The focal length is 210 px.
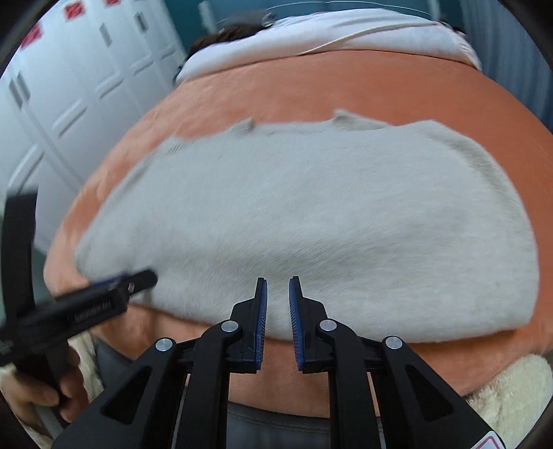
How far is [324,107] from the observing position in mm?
318

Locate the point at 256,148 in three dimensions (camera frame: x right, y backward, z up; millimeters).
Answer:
(-25, -244, 101)

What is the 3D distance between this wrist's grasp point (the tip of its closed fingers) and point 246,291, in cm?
3.4

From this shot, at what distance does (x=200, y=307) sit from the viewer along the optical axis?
0.509ft

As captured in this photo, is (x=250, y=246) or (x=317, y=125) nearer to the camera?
(x=250, y=246)

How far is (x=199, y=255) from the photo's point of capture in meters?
0.171

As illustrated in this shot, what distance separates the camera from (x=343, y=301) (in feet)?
0.429

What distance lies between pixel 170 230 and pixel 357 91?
413mm

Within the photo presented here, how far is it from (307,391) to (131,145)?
2.197ft

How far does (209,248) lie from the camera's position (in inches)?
6.66

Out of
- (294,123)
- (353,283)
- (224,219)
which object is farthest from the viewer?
(294,123)

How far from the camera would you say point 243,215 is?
18.0 centimetres

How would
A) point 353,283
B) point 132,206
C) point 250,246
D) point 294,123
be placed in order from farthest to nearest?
point 294,123 → point 132,206 → point 250,246 → point 353,283

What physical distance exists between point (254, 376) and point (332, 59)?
839 mm

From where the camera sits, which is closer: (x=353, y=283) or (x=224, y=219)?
(x=353, y=283)

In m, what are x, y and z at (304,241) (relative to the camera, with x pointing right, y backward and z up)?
(0.019, -0.150, -0.007)

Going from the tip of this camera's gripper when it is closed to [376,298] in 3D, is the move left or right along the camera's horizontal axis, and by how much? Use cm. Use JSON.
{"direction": "right", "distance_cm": 6.3}

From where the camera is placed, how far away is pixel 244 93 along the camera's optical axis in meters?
0.454

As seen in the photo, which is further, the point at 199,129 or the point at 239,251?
the point at 199,129

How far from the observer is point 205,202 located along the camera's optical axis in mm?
204

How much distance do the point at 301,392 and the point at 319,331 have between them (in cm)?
9.4

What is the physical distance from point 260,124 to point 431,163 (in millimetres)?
256

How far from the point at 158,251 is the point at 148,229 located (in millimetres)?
35

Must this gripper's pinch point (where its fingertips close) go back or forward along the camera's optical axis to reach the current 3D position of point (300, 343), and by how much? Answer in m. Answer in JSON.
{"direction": "back", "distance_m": 0.059}

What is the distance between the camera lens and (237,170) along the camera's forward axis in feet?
0.737

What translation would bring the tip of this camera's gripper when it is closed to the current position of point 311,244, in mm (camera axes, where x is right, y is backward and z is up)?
(22, -20, 28)

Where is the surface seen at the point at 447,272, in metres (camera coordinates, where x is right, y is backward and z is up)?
(0.123, -0.118, -0.029)
